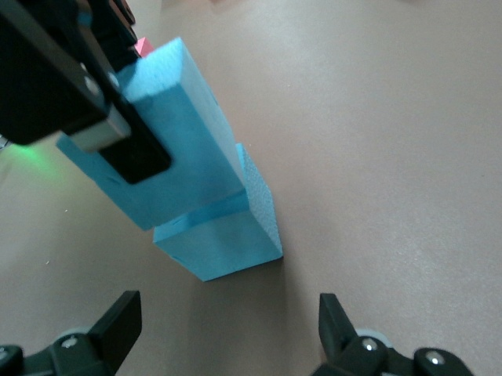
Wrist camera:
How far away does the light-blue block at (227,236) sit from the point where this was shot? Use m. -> Close to 0.181 m.
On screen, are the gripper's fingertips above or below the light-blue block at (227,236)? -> In the shot, the gripper's fingertips are below the light-blue block at (227,236).
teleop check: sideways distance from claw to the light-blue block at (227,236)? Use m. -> 0.004 m to the left, roughly.
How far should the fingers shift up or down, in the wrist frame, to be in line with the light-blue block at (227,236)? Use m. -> A correction of 0.029 m up.
